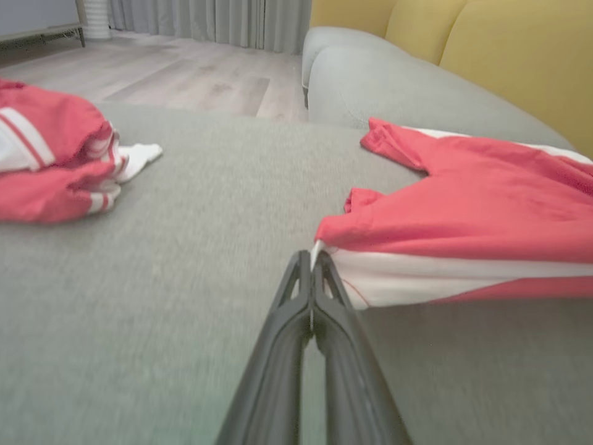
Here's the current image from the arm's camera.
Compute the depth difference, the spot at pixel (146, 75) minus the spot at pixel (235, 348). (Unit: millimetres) ~1790 millimetres
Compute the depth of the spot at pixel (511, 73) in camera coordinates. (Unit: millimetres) ~953 millimetres
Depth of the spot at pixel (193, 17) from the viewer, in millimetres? ~3170 millimetres
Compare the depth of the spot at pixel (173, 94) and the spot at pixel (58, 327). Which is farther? The spot at pixel (173, 94)
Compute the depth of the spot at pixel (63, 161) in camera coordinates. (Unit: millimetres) ~223 millimetres
